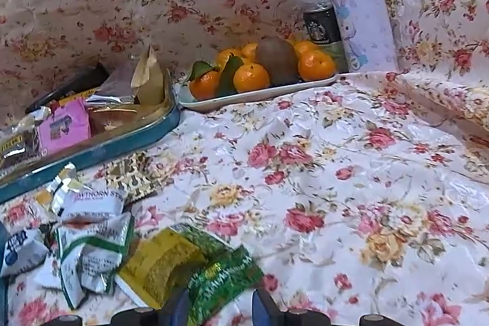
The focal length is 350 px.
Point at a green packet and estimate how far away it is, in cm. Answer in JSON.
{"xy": [235, 272], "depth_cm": 19.8}
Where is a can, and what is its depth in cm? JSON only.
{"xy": [320, 19], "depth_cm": 38.1}
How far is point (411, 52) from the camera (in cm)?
33.8
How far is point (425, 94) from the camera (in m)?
0.265
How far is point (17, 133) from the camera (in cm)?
36.8
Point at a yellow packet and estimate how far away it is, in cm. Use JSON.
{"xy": [163, 261], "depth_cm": 20.9}
